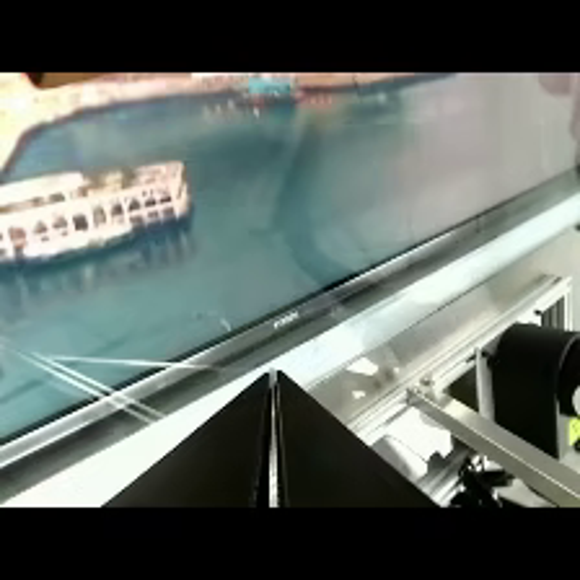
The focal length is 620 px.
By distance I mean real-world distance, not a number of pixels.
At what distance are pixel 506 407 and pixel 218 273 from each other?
1.300 feet

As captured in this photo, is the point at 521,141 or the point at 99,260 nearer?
the point at 99,260

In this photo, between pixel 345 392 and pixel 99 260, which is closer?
pixel 99 260

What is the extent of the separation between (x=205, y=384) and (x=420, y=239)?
28.0cm

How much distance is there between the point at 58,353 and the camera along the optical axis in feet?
1.224

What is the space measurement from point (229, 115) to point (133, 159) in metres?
0.082

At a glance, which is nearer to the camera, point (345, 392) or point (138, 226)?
point (138, 226)

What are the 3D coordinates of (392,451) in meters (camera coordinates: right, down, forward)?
(0.119, 0.148, 0.605)

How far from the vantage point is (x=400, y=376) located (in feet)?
1.956

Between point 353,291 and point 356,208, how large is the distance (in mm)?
73

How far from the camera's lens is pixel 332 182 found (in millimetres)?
514

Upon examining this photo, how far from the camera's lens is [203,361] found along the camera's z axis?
448 mm

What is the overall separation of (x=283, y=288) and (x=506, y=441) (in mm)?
212

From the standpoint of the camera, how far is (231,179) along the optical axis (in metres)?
0.442

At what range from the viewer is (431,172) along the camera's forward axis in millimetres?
607

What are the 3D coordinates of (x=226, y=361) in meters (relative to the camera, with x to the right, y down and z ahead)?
(-0.032, 0.046, 0.462)

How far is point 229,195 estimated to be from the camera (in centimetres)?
44.3

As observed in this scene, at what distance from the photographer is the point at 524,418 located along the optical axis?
2.171 ft

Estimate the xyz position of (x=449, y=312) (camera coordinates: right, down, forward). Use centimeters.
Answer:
(18.6, 1.3, 64.7)

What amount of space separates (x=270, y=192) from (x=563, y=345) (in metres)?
0.366

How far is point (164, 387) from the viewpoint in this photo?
1.402ft
